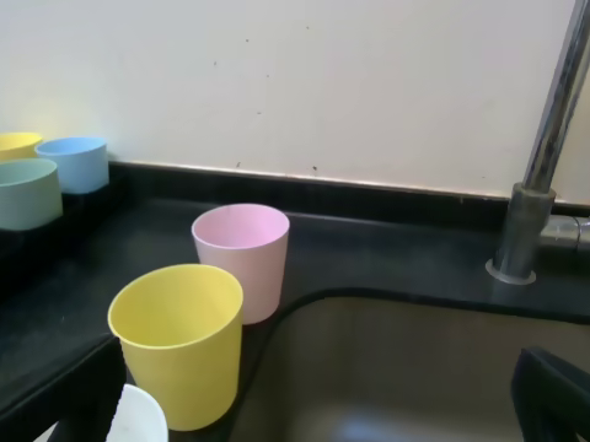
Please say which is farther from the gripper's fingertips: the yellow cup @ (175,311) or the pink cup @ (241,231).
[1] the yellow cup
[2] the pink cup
[2] the pink cup
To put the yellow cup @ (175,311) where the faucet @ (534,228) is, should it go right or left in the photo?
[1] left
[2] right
[2] right
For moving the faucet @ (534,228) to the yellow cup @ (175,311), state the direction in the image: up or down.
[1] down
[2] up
[1] down
